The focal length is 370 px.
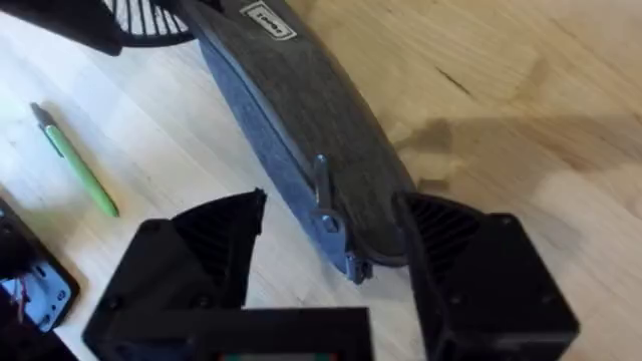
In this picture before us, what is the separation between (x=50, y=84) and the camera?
375mm

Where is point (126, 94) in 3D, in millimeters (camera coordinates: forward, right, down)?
(348, -188, -77)

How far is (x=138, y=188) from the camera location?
0.35 meters

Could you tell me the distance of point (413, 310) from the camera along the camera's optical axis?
0.28 m

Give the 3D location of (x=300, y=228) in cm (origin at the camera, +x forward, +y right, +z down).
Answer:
(30.5, -2.1, 4.4)

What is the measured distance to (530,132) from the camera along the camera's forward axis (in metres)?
0.25

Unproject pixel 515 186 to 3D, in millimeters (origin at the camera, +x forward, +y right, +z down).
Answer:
(256, 132, 7)

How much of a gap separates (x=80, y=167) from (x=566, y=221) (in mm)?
425

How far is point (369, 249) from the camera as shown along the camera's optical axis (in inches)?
8.07

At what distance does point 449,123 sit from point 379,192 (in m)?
0.08

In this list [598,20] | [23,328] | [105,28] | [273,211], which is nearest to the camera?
[105,28]

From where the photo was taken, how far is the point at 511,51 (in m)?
0.25

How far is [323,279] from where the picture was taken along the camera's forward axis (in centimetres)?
30.2

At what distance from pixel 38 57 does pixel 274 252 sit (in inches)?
12.59

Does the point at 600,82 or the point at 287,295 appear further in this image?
the point at 287,295

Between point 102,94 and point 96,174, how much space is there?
3.13 inches

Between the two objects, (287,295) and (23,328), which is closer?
(287,295)

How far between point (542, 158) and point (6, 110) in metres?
0.52

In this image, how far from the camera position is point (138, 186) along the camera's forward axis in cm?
35.2

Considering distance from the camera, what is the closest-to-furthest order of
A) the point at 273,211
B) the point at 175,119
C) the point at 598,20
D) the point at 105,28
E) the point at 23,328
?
the point at 105,28 → the point at 598,20 → the point at 273,211 → the point at 175,119 → the point at 23,328

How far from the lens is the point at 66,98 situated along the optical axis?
37.0cm

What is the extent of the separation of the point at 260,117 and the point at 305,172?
0.04m

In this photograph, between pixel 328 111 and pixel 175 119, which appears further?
pixel 175 119
